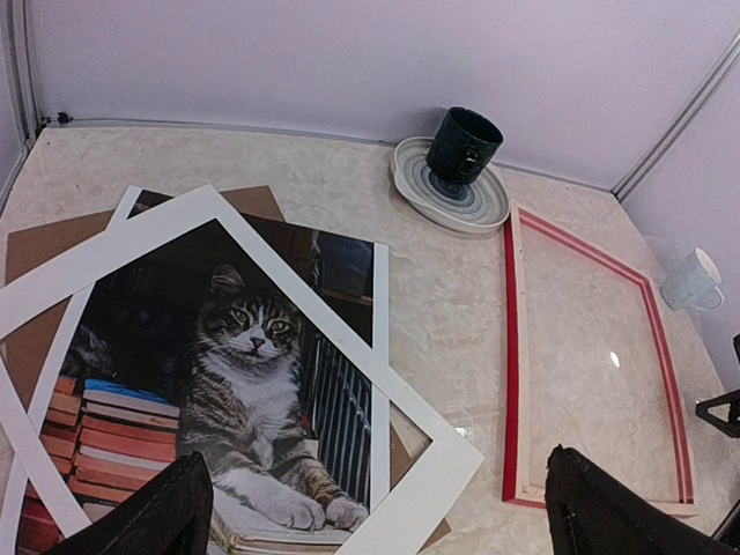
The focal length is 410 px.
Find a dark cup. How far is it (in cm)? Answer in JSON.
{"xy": [466, 143], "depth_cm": 51.5}
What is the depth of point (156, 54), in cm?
41.3
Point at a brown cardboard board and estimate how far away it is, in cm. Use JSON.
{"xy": [35, 245], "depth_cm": 30.7}
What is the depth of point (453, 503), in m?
0.308
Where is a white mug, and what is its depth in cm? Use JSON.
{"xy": [692, 282], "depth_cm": 58.5}
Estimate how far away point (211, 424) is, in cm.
28.5
